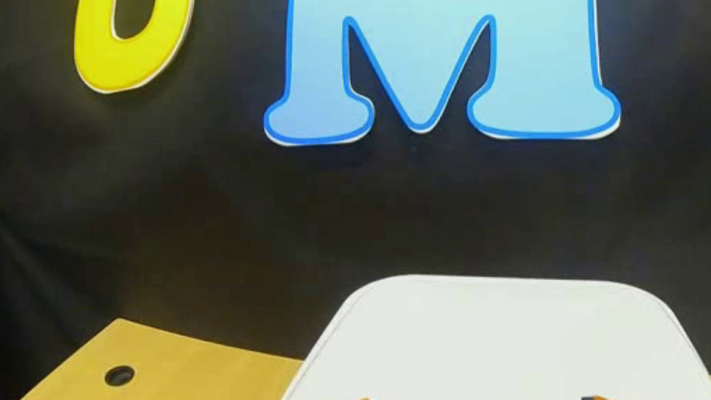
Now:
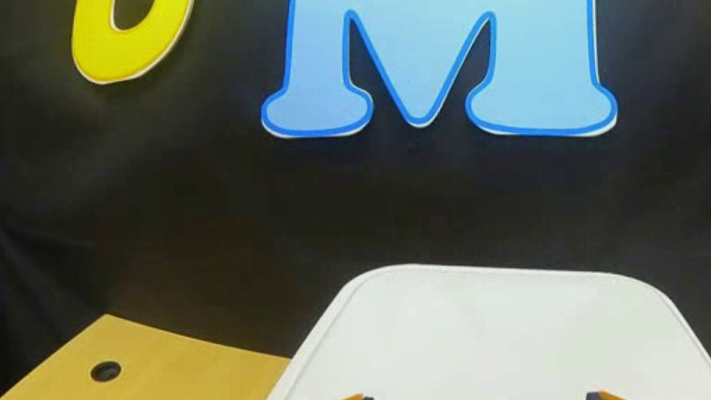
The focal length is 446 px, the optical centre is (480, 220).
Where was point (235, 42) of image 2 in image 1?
[235, 50]
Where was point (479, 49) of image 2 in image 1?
[480, 53]
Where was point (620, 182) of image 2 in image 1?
[625, 184]
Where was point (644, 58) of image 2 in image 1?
[647, 58]
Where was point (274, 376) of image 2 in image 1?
[285, 380]
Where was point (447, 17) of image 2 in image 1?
[446, 21]
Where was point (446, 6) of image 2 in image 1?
[444, 9]
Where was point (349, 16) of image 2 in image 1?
[348, 22]
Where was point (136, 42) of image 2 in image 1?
[138, 51]
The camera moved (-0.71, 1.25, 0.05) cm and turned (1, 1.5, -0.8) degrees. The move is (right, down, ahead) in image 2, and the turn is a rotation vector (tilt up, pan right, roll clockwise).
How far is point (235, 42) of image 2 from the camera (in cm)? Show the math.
Same point in image 1: (235, 50)
Lens distortion: too large to triangulate
Depth by eye ~ 37.4 cm
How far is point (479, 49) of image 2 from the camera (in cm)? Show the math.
Same point in image 1: (480, 53)
Lens distortion: too large to triangulate
Depth by eye ~ 36.9 cm
